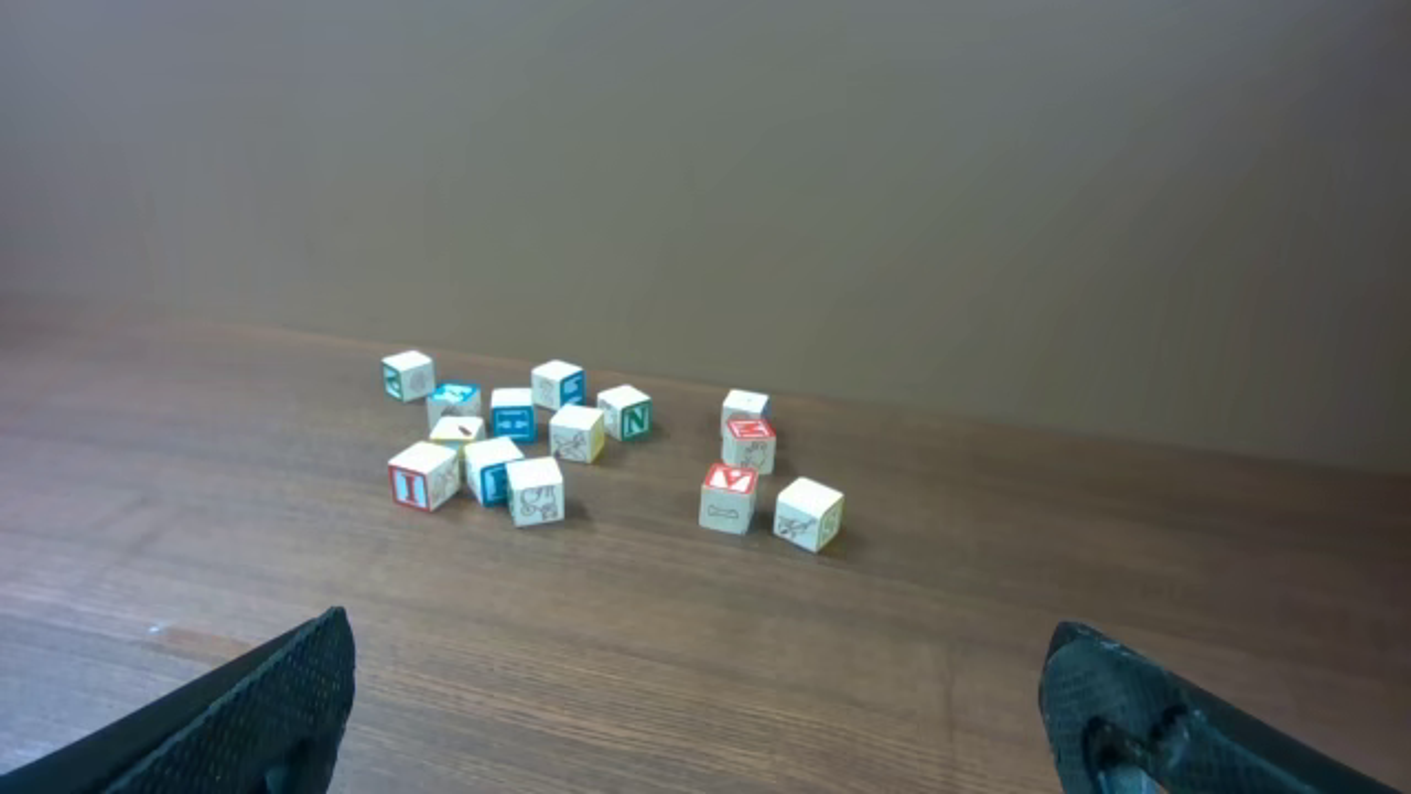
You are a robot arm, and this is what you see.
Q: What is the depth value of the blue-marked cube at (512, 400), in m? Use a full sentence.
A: The z-distance from the camera to the blue-marked cube at (512, 400) is 0.528m.
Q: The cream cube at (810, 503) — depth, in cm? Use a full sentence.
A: From the lens, the cream cube at (810, 503) is about 42.9cm away.
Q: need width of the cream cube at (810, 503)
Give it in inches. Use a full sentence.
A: Side to side, the width of the cream cube at (810, 503) is about 1.6in.
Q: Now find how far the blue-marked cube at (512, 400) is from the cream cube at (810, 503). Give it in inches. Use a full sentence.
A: Going straight from the cream cube at (810, 503) to the blue-marked cube at (512, 400) covers 9.3in.
